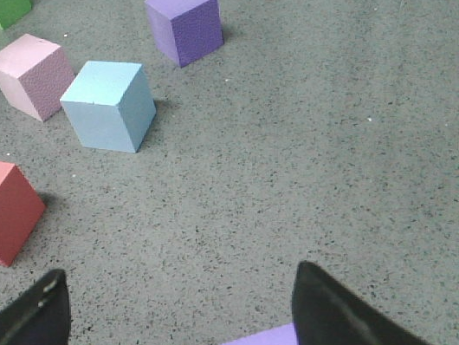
Suppose a hand presses on the camera-view right side of the blue block at (107, 101) and shoves it sideways; will the blue block at (107, 101) go away from the gripper or toward the gripper?
=> away from the gripper
In the camera image, which way does the gripper travel when it goes straight from the light purple cube at (183, 13) over to the blue block at (107, 101): left or right?
=> left
